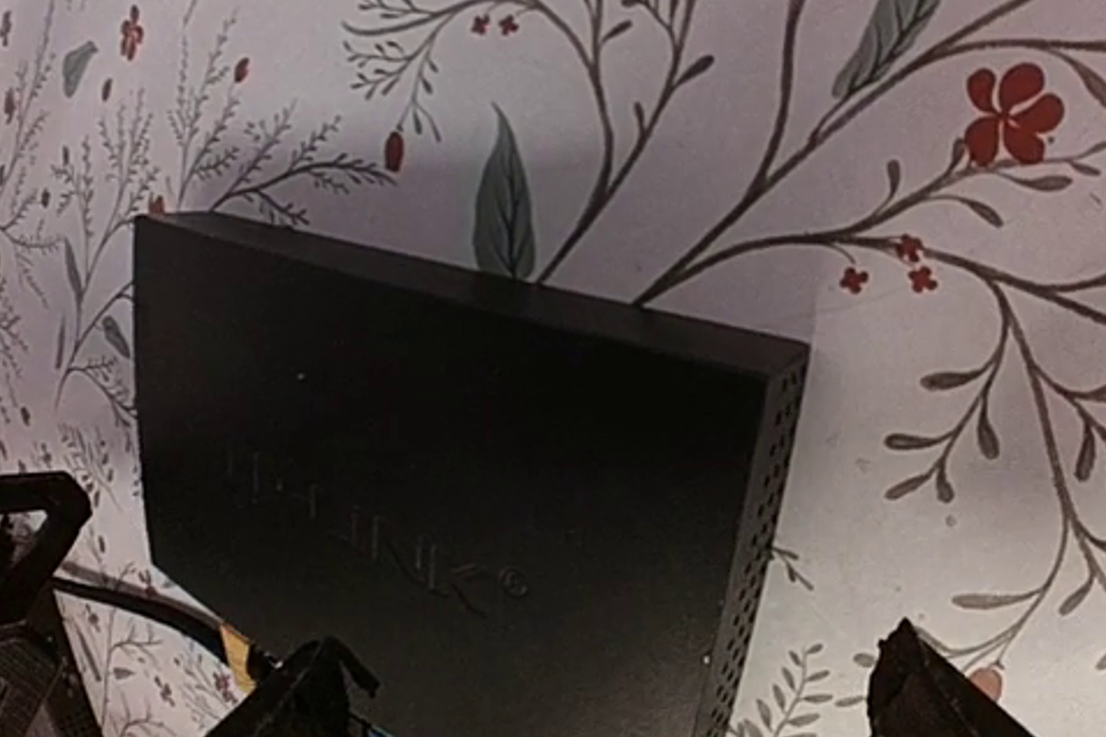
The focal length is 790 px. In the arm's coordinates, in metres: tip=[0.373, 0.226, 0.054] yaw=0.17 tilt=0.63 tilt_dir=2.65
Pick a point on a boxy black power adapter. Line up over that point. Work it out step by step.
Boxy black power adapter: at (508, 485)
Spot straight below the gripper: (669, 623)
Gap right in the image ≈ -0.027 m
Gap up in the image ≈ 0.018 m
Image right, in the arm's axes = (cos(yaw), sin(yaw)) = (cos(0.17), sin(0.17)) = (0.986, 0.169)
Image up, in the arm's axes = (-sin(yaw), cos(yaw)) = (-0.169, 0.986)
Move = gap right · image right + gap up · image up = -0.027 · (0.986, 0.169) + 0.018 · (-0.169, 0.986) = (-0.030, 0.013) m
Goal = tip + move = (0.373, 0.226) + (-0.030, 0.013) = (0.343, 0.239) m
Length of the move = √((-0.030)² + 0.013²) = 0.033 m
Lined up to begin with (within 0.02 m)? 0.033 ≥ 0.02, so no
